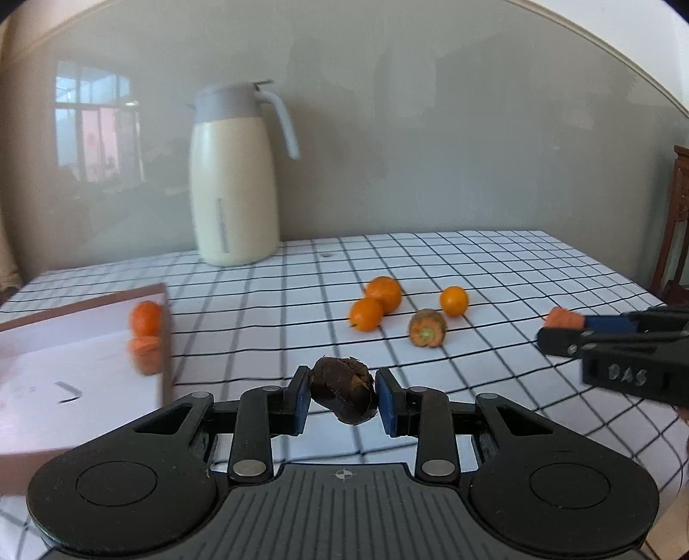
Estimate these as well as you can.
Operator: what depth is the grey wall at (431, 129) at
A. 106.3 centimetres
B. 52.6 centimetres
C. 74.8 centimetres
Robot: B. 52.6 centimetres
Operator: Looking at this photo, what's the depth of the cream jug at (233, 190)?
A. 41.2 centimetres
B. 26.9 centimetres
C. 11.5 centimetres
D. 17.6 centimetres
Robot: A. 41.2 centimetres
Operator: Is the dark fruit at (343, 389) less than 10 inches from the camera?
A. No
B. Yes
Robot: B. Yes
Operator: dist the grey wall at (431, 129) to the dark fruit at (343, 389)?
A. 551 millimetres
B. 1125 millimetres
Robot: A. 551 millimetres
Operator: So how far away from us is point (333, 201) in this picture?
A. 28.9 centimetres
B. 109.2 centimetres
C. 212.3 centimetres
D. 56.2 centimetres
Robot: D. 56.2 centimetres
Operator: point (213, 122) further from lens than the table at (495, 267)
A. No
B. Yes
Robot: A. No
